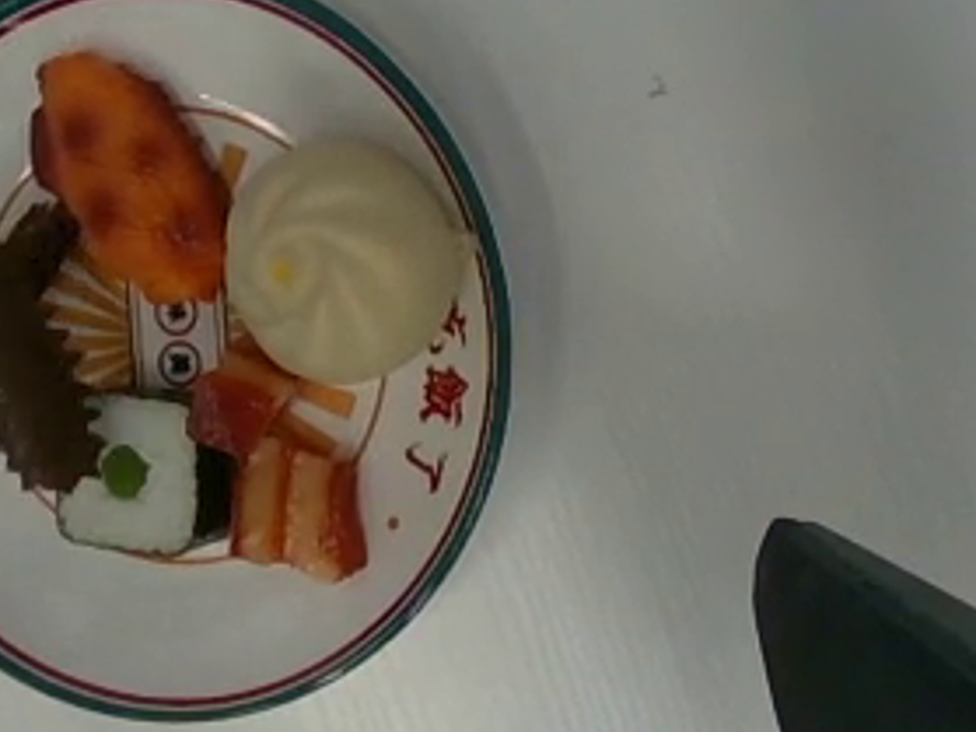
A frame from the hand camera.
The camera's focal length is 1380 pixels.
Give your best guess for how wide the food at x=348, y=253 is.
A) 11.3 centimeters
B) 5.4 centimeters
B
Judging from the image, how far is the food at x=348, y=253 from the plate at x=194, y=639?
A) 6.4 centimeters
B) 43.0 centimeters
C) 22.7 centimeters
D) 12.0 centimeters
D
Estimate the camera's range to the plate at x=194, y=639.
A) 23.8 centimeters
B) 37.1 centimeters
B
